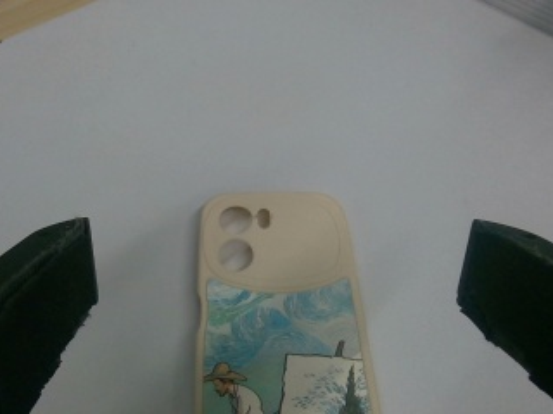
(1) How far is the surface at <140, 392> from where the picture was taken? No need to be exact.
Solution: approx. 7 inches
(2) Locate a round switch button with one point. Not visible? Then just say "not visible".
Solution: not visible
